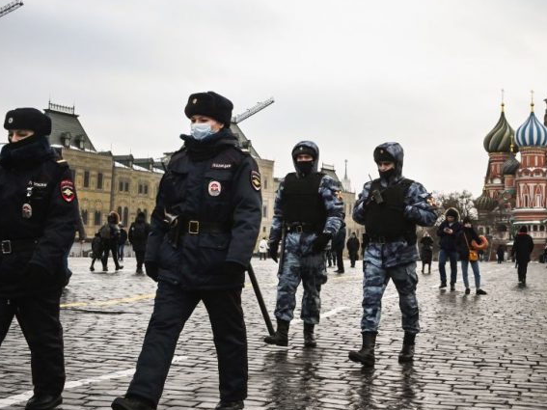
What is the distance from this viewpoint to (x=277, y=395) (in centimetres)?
591

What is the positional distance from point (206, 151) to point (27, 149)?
1.05 meters

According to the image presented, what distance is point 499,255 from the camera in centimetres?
6492

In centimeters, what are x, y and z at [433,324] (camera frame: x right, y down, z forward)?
(205, 153, 1086)

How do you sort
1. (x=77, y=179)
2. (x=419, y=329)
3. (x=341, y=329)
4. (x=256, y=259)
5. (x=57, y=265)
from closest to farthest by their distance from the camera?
(x=57, y=265)
(x=419, y=329)
(x=341, y=329)
(x=256, y=259)
(x=77, y=179)

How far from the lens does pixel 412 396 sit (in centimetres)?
593

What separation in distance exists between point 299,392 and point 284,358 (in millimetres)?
1593

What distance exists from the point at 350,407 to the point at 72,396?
1.84 meters

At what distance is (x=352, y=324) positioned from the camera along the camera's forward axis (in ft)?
34.5

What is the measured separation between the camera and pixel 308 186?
28.5ft

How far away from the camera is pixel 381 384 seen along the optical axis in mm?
6411

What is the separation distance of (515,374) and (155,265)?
11.2 feet

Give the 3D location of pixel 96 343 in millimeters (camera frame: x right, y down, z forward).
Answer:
(-1694, 1334, 8253)

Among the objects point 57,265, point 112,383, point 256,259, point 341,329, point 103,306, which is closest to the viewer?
point 57,265

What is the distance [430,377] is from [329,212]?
2.29 meters

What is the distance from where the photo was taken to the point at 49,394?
502 centimetres

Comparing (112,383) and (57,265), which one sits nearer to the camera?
(57,265)

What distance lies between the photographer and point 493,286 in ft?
71.9

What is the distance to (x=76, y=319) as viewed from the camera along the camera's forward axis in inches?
407

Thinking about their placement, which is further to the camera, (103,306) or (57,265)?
(103,306)

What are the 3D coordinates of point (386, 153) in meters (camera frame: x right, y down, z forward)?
(1.04, -0.47, 7.87)

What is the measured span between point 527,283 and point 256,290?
62.7 feet

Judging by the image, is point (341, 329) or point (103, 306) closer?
point (341, 329)
